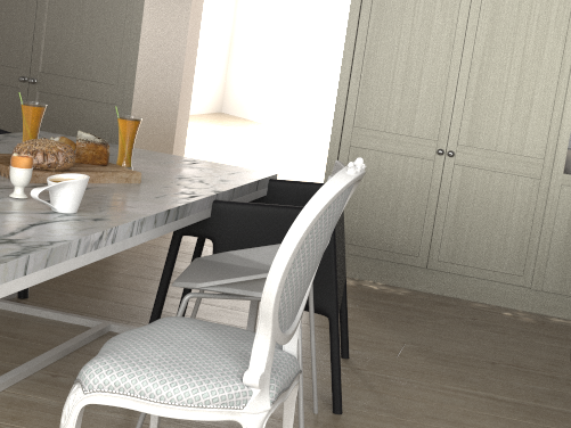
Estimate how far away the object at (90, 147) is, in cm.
282.4
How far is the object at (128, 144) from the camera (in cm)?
291.8
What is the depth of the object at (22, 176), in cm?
232.4
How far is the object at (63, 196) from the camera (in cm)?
224.0
